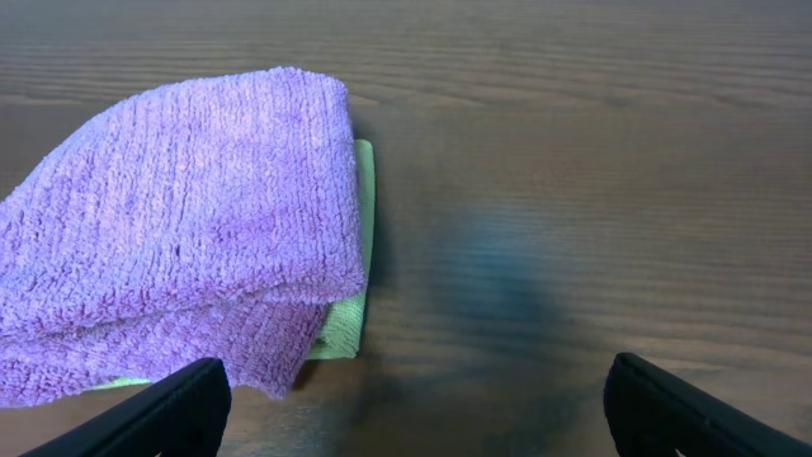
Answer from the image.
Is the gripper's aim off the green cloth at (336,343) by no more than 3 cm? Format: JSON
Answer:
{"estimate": false}
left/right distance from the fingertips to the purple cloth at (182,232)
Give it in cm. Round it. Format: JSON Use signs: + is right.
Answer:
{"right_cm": -9}
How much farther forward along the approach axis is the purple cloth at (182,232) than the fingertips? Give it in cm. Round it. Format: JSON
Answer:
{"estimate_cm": 7}
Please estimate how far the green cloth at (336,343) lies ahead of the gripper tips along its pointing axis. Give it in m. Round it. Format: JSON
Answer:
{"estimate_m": 0.07}
